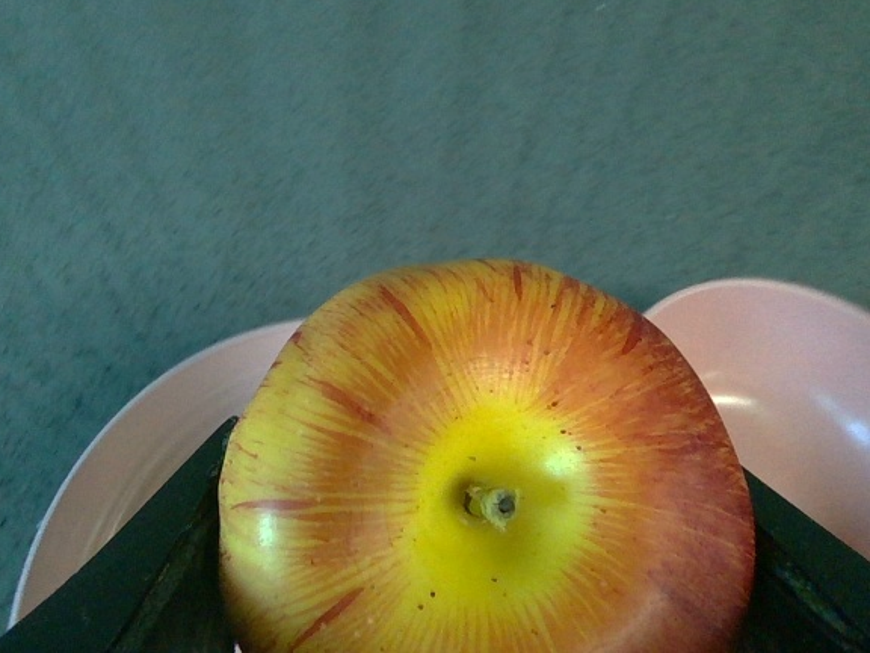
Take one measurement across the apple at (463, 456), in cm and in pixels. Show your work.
Real size: about 6.1 cm
Edges: (225, 456), (736, 456)
Apparent size = 736 - 225 = 511 px
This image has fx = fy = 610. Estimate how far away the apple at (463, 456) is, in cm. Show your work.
Distance from the camera = focal length * real size / apparent size = 610 * 6.1 / 511 = 7.3 cm
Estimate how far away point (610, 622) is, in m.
0.062
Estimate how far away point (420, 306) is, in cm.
7.2
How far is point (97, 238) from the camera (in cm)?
29.7
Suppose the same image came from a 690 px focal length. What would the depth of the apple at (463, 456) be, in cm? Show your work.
Distance from the camera = focal length * real size / apparent size = 690 * 6.1 / 511 = 8.2 cm
